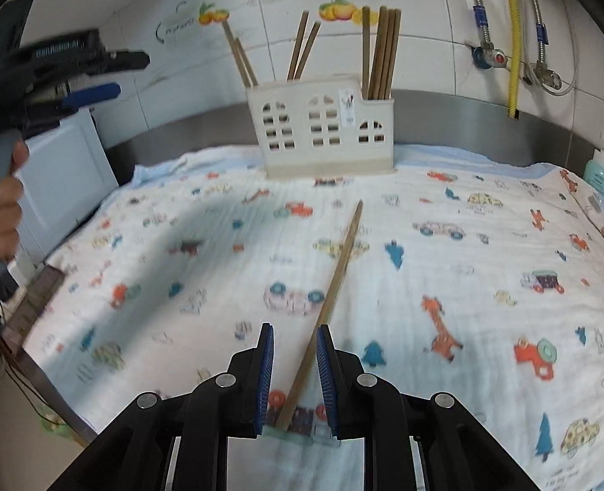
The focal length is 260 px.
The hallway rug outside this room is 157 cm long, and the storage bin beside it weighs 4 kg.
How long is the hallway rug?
The hallway rug is 157 cm long.
How far apart are the single chopstick at pixel 336,282 and the spot at 422,92 in real space, point to point?
Somewhere around 38.9cm.
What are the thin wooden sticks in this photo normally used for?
Picking up and eating food.
At what distance from the camera does the spot at 216,199 appear?
Looks like 35.7cm.
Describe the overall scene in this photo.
A black gripper reaches over a surface covered with a white cloth printed with cartoon vehicles, trees and animals. A wooden stick lies between its jaws, and more sticks stand in a pale slotted holder near a tiled wall. Part of another dark device and someone's fingers show at the left edge.
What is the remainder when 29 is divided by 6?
The remainder is 5.
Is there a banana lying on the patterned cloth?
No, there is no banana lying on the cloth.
Which would the camera see as farther away: the single chopstick at pixel 336,282 or the spot at 281,473?
It's the single chopstick at pixel 336,282.
